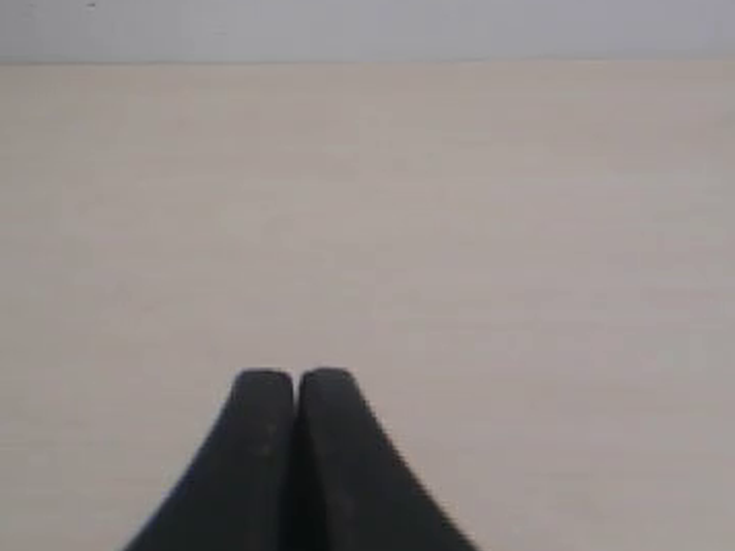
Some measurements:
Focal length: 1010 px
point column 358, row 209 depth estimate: 54 centimeters
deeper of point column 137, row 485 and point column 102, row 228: Point column 102, row 228
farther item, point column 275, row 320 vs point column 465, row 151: Point column 465, row 151
